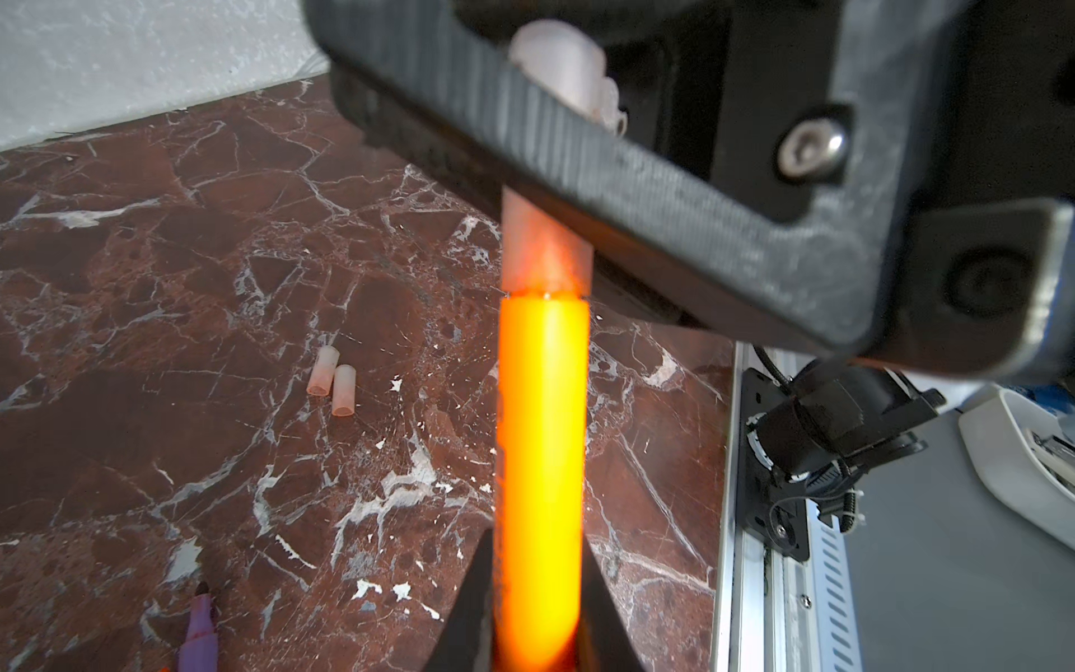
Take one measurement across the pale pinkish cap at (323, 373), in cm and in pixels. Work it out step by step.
Real size ≈ 3.9 cm
Edges: (317, 395), (331, 346)
Size in pixels = √((331 − 317)² + (395 − 346)²) = 51 px
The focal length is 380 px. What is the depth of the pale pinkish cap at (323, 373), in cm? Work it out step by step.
Distance from the camera = focal length × real size ÷ size in pixels = 380 × 3.9 ÷ 51 = 29.1 cm
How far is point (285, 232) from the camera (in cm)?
37.8
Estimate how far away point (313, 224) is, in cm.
39.6
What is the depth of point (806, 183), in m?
0.054
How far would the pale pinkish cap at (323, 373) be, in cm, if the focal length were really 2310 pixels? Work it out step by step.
Distance from the camera = focal length × real size ÷ size in pixels = 2310 × 3.9 ÷ 51 = 176.6 cm
